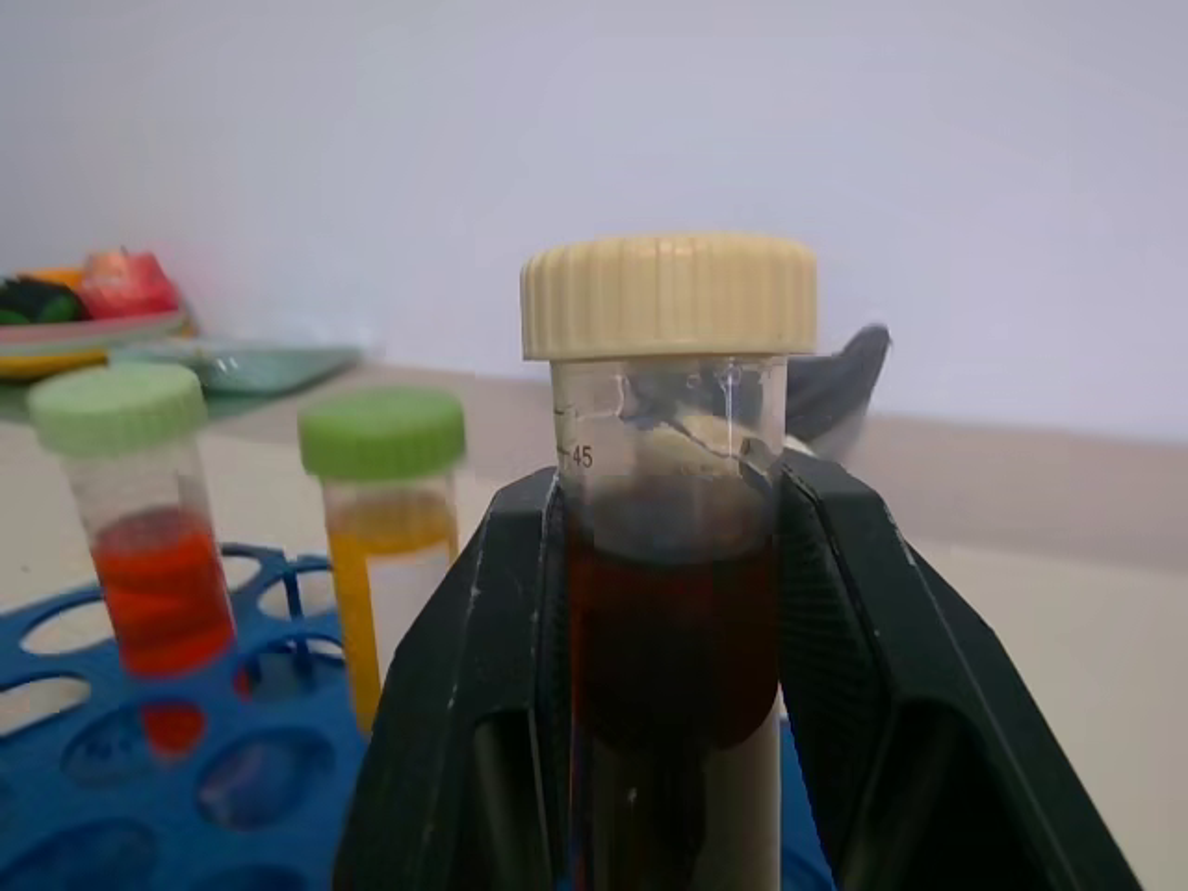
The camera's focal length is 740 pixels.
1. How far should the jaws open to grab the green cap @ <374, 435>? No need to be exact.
Around 3 cm, I'd say.
